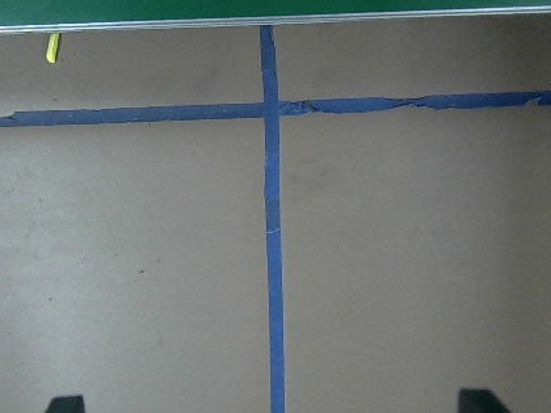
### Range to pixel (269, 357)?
about 17.7 inches

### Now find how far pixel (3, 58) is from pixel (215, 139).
about 6.1 inches

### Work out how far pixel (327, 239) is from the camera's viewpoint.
about 17.3 inches

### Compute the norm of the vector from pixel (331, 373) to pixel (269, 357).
about 1.8 inches

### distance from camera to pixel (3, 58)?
about 15.7 inches

